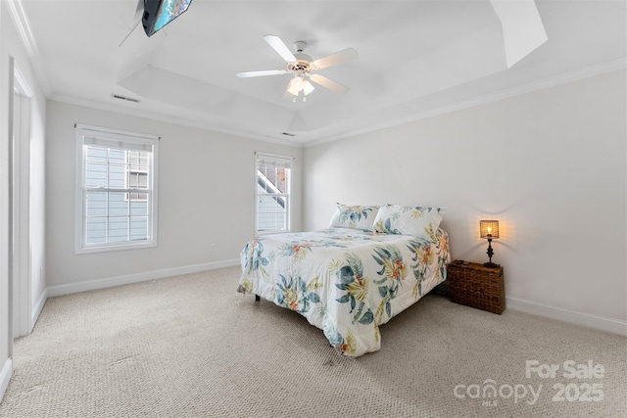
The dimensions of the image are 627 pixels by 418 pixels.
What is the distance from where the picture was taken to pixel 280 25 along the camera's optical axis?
2.27m

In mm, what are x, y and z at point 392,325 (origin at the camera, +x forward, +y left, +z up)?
(2430, -720, -1065)

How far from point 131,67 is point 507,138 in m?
4.14

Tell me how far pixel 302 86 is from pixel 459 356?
2.63m

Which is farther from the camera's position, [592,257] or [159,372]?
[592,257]

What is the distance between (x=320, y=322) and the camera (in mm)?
2084

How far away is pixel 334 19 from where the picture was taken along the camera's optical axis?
2182 mm

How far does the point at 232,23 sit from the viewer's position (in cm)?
224

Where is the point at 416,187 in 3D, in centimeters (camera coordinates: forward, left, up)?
(374, -145, 30)

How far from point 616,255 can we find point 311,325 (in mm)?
2796

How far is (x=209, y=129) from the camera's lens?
429 centimetres

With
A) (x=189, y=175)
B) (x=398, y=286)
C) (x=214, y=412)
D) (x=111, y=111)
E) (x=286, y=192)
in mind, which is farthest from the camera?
(x=286, y=192)

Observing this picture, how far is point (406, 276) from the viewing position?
94.7 inches

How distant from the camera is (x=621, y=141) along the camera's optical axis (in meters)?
2.34

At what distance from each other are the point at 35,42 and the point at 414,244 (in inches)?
148

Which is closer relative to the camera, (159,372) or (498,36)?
(159,372)

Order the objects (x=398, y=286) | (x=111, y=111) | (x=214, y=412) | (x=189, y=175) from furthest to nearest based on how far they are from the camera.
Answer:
1. (x=189, y=175)
2. (x=111, y=111)
3. (x=398, y=286)
4. (x=214, y=412)

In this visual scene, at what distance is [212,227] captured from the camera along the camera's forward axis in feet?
14.4

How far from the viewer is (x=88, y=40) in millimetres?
2232

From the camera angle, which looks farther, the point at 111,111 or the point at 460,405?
the point at 111,111

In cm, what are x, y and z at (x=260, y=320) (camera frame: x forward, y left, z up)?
(251, 50, -105)

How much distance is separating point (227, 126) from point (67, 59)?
2085mm

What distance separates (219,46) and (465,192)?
125 inches
